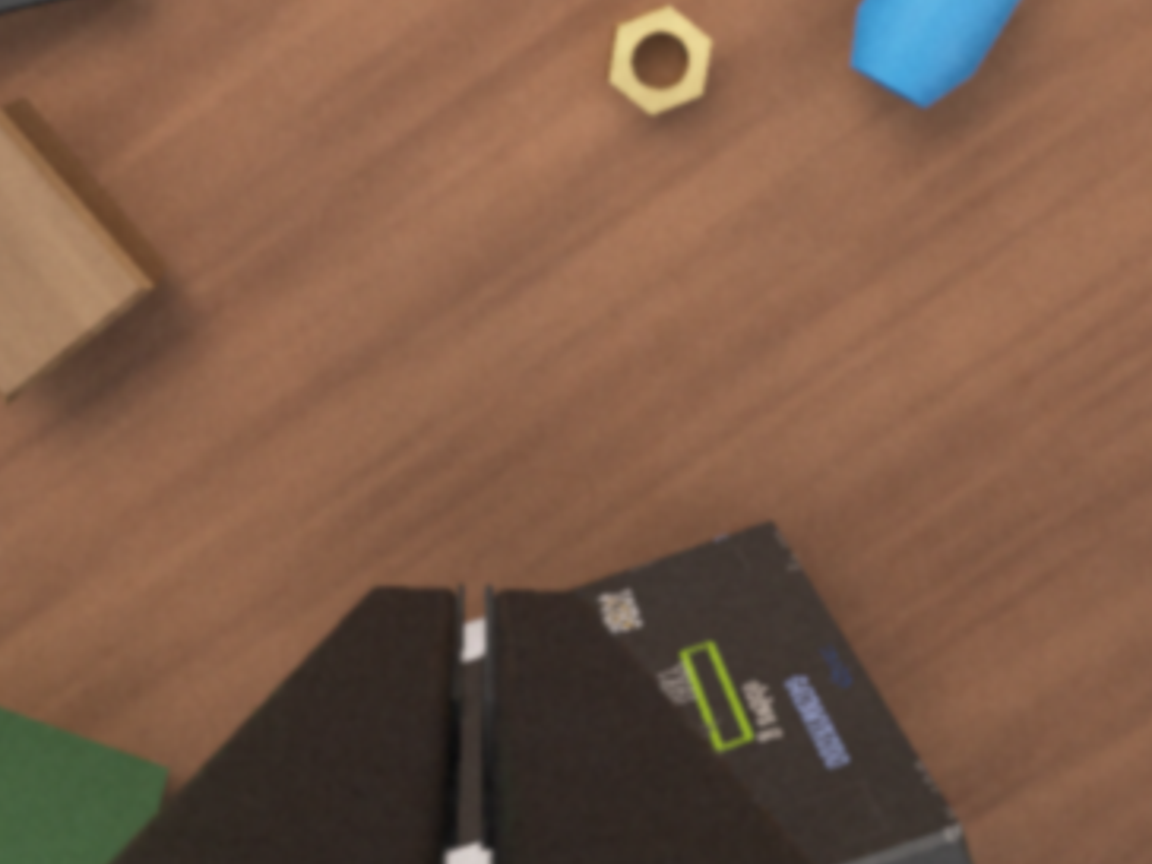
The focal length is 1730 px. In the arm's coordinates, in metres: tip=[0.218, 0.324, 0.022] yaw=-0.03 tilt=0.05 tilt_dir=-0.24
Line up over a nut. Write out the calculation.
Nut: at (691, 64)
Going straight down, the gripper lands at: (445, 332)
Offset right in the image ≈ 0.033 m
Offset up in the image ≈ 0.040 m
Image right, in the arm's axes = (cos(yaw), sin(yaw)) = (cos(-0.03), sin(-0.03)) = (1.000, -0.030)
Image up, in the arm's axes = (-sin(yaw), cos(yaw)) = (0.030, 1.000)
Move = offset right × image right + offset up × image up = 0.033 × (1.000, -0.030) + 0.040 × (0.030, 1.000) = (0.034, 0.039) m
New position = tip + move = (0.218, 0.324) + (0.034, 0.039) = (0.252, 0.363) m
Length of the move = √(0.034² + 0.039²) = 0.052 m
Already lined up (within 0.02 m)? 0.052 ≥ 0.02, so no
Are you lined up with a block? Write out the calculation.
Block: at (11, 248)
Going straight down, the gripper lands at: (445, 332)
Offset right in the image ≈ -0.057 m
Offset up in the image ≈ 0.014 m
Image right, in the arm's axes = (cos(yaw), sin(yaw)) = (cos(-0.03), sin(-0.03)) = (1.000, -0.030)
Image up, in the arm's axes = (-sin(yaw), cos(yaw)) = (0.030, 1.000)
Move = offset right × image right + offset up × image up = -0.057 × (1.000, -0.030) + 0.014 × (0.030, 1.000) = (-0.057, 0.016) m
New position = tip + move = (0.218, 0.324) + (-0.057, 0.016) = (0.161, 0.340) m
Length of the move = √((-0.057)² + 0.016²) = 0.059 m
Lined up (within 0.02 m)? 0.059 ≥ 0.02, so no
